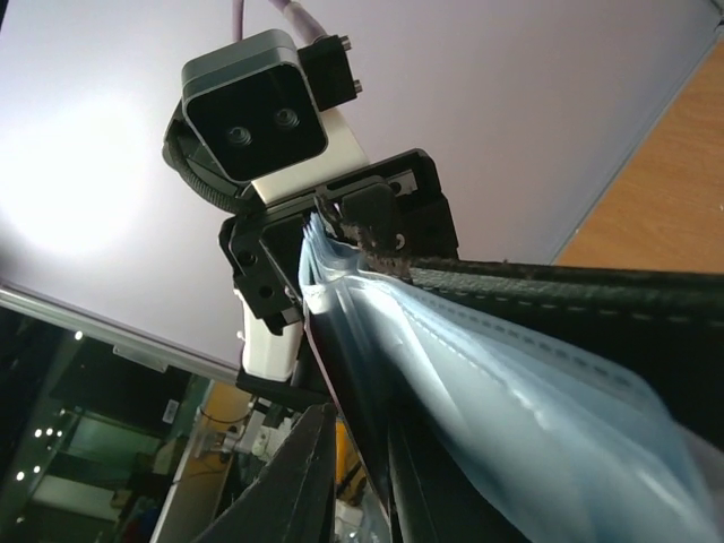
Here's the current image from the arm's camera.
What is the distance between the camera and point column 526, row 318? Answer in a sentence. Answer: Point column 526, row 318 is at a depth of 61 millimeters.
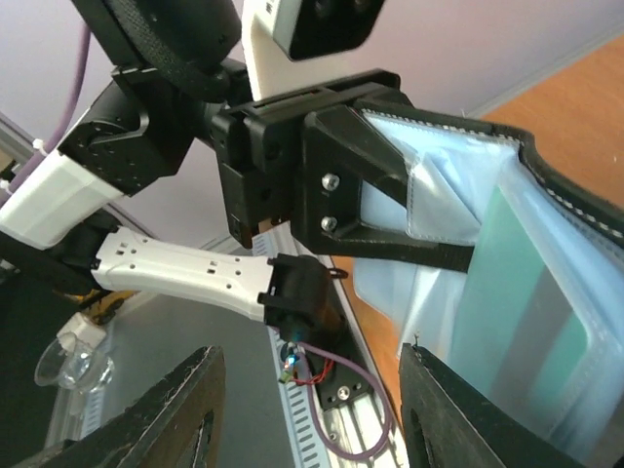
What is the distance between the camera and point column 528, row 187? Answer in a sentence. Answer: Point column 528, row 187 is at a depth of 96 millimeters.
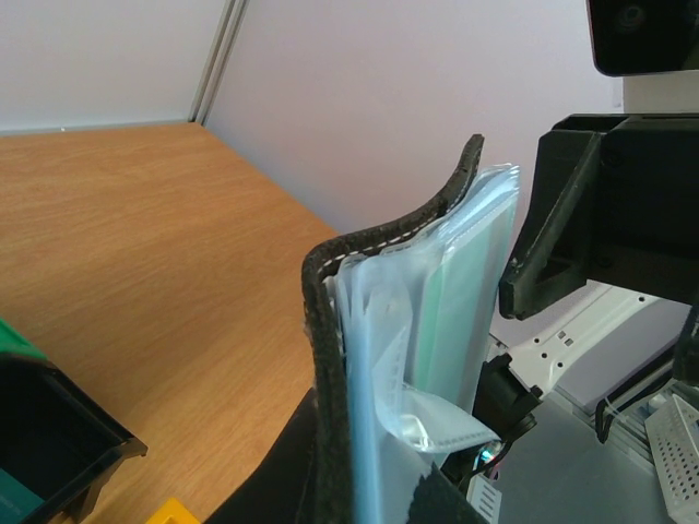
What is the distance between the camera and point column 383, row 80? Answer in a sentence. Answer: Point column 383, row 80 is at a depth of 758 millimeters.
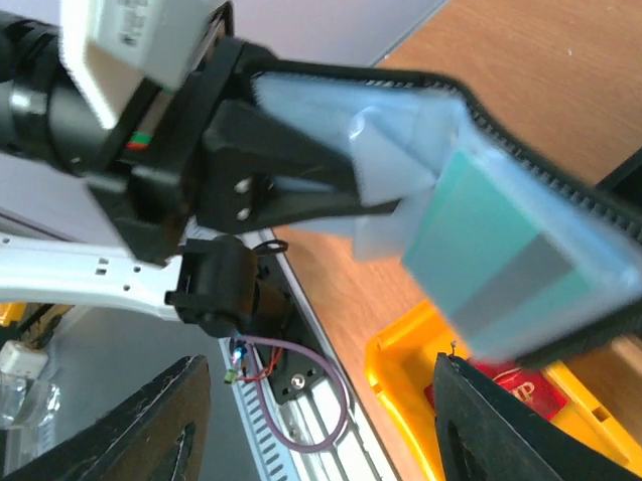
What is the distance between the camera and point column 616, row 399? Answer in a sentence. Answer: Point column 616, row 399 is at a depth of 290 millimeters.
